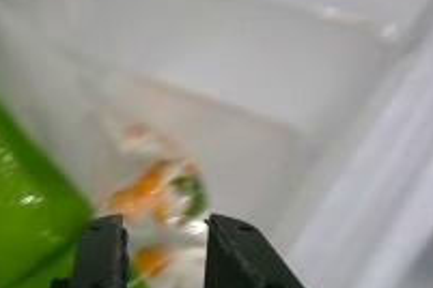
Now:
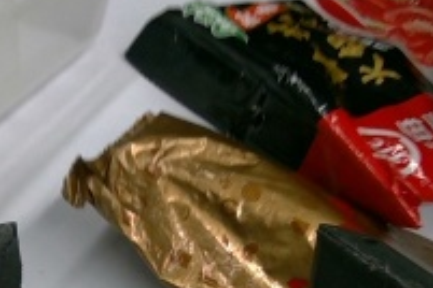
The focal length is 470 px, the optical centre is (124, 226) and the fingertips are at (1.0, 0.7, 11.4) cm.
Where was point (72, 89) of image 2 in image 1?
[402, 118]
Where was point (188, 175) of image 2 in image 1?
out of view
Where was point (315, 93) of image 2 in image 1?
out of view
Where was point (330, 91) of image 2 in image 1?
out of view
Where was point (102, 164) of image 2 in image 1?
out of view
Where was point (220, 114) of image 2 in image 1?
out of view
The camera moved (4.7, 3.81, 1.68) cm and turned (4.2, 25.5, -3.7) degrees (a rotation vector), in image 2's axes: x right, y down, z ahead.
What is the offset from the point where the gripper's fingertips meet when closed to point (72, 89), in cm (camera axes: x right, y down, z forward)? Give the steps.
In image 1: (402, 118)
Lens distortion: small
Corrected for the turn = (402, 118) rotated by (-4.2, -25.5, 3.7) degrees = (169, 176)
Shift in x = 169 - 72 = 97 px
Pixels from centre = 169 - 124 = 45 px
Depth = (focal length * move right - pixels from centre * move ahead) / shift = (470 * 4.7 - 45 * 1.68) / 97 = (2209 - 75.6) / 97 = 2133.4 / 97 = 22.0 cm
Right of the camera = (x - centre x) * depth / focal length = (72 - 124) * 22.0 / 470 = -2.4 cm
Down from the camera = (y - centre y) * depth / focal length = (89 - 226) * 22.0 / 470 = -6.4 cm
Offset = (right, down, depth) - fingertips = (-2.4, -6.4, 22.0) - (1.0, 0.7, 11.4) = (-3.4, -7.1, 10.6) cm
Between the fingers? no
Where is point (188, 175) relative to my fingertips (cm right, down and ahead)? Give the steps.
In image 1: out of view, so can't triangulate
Depth ~ 15.0 cm
Right of the camera = (x - centre x) * depth / focal length = (188 - 124) * 15.0 / 470 = 2.0 cm
Down from the camera = (y - centre y) * depth / focal length = (175 - 226) * 15.0 / 470 = -1.6 cm
Offset = (right, down, depth) - fingertips = (2.0, -1.6, 15.0) - (1.0, 0.7, 11.4) = (1.0, -2.3, 3.6) cm
Between the fingers? no
